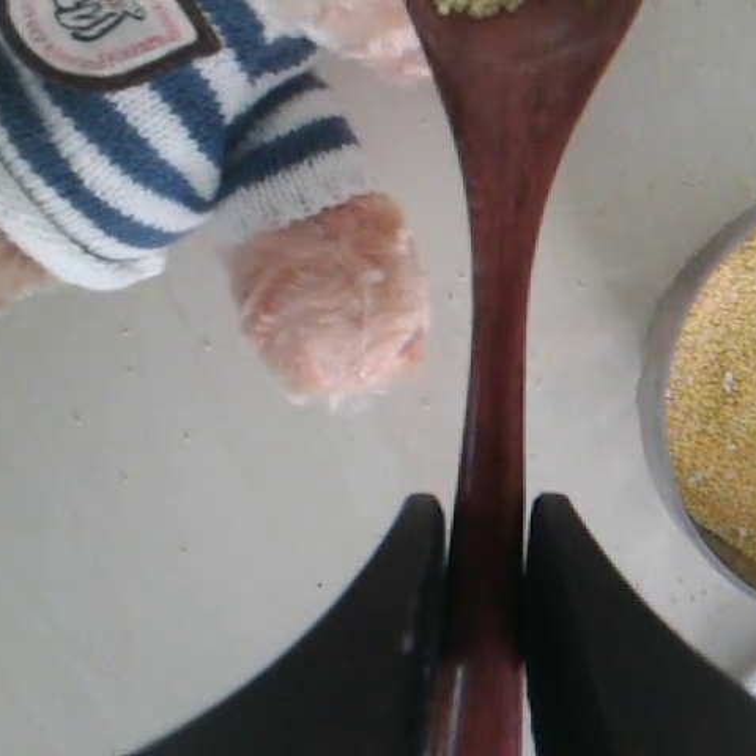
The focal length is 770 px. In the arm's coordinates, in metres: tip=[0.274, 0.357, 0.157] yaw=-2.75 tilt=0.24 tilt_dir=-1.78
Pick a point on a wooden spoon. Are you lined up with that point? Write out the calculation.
Wooden spoon: at (515, 74)
Spot straight below the gripper: (485, 550)
Error right in the image ≈ 0.003 m
Error up in the image ≈ 0.070 m
Image right, in the arm's axes = (cos(yaw), sin(yaw)) = (cos(-2.75), sin(-2.75)) = (-0.924, -0.382)
Image up, in the arm's axes = (-sin(yaw), cos(yaw)) = (0.382, -0.924)
Move = error right × image right + error up × image up = 0.003 × (-0.924, -0.382) + 0.070 × (0.382, -0.924) = (0.024, -0.066) m
New position = tip + move = (0.274, 0.357) + (0.024, -0.066) = (0.298, 0.291) m
Length of the move = √(0.024² + (-0.066)²) = 0.070 m
Lined up (within 0.02 m)? 0.070 ≥ 0.02, so no
